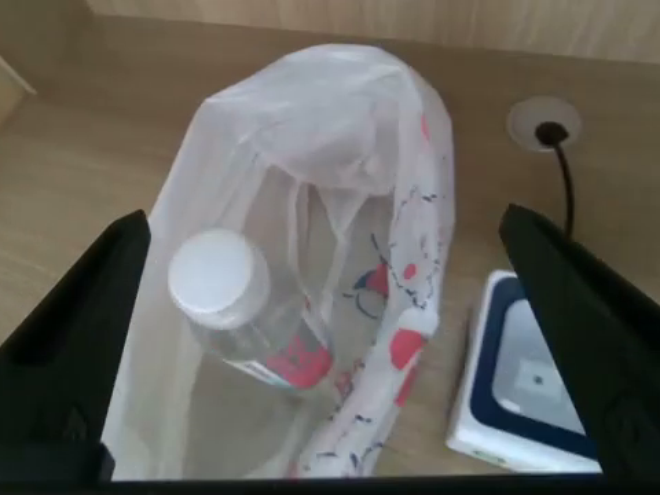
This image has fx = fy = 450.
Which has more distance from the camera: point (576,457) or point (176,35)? point (176,35)
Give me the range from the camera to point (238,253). 19.6 centimetres
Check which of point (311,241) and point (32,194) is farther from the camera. point (32,194)
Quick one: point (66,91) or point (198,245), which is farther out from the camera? point (66,91)
